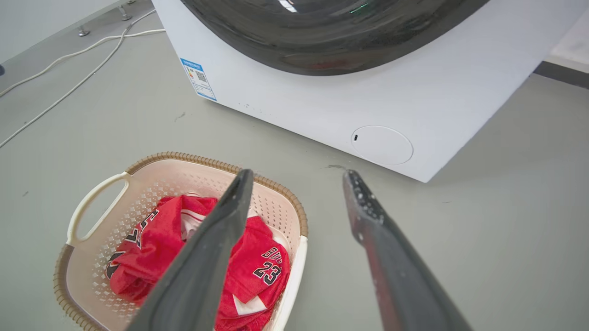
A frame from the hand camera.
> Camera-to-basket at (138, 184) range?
around 36.5 cm
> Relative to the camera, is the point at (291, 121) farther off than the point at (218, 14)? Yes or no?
yes
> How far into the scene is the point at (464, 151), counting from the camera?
around 53.3 cm
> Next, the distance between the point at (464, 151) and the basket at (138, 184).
around 69.1 cm
